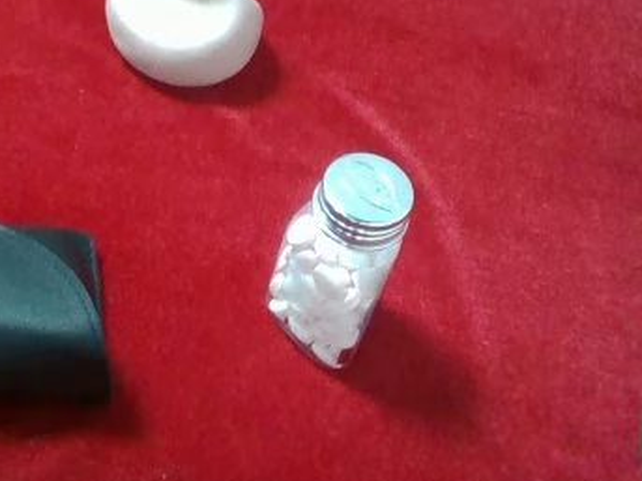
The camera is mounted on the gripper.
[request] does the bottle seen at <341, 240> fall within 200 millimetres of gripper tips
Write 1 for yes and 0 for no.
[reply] 0
